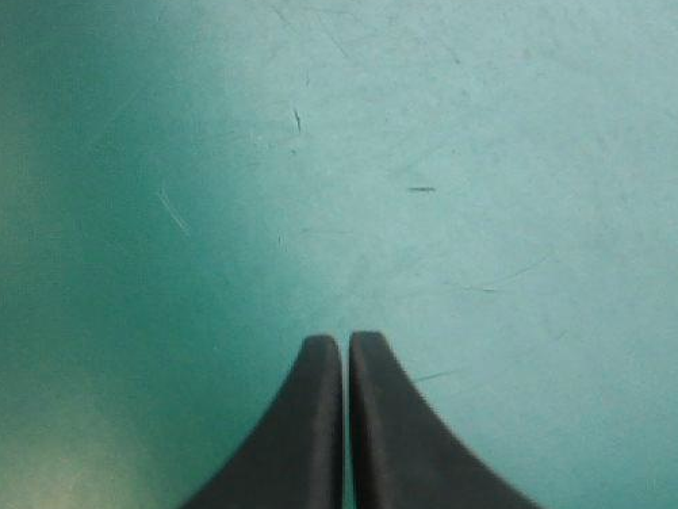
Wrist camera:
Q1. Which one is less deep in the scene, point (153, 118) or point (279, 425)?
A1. Looks like point (279, 425).

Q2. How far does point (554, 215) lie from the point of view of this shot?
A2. Maybe 0.222 metres.

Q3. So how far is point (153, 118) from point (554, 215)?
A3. I get 0.140 metres.

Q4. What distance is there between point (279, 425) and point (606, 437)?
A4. It's about 0.154 metres.

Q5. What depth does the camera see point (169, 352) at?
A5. Around 0.216 metres.

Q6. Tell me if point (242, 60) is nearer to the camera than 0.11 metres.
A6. No.

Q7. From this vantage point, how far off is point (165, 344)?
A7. Looks like 0.216 metres.

